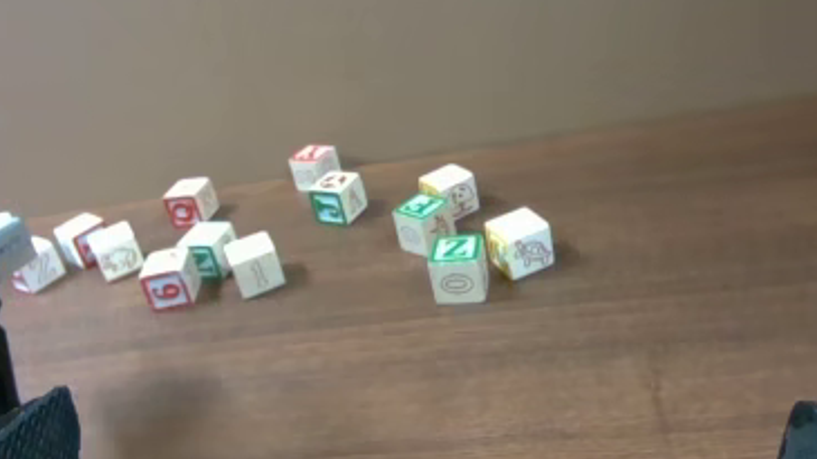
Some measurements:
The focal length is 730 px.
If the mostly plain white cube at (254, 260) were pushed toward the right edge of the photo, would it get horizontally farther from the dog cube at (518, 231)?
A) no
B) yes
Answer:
A
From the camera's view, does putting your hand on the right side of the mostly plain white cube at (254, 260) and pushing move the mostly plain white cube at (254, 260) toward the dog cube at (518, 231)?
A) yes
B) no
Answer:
B
